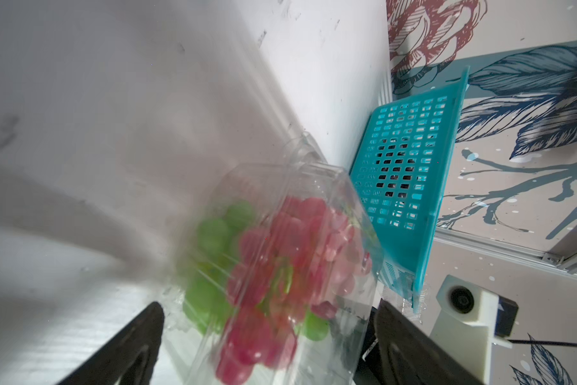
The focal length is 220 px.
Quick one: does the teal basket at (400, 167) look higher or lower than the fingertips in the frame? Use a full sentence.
The teal basket at (400, 167) is higher in the frame.
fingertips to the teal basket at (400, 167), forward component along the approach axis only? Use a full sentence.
Moving straight along its axis, the tool tip reaches the level of the teal basket at (400, 167) after 17.3 centimetres.
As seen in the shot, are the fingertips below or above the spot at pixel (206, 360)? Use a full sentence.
The fingertips appear above the spot at pixel (206, 360) in the shot.
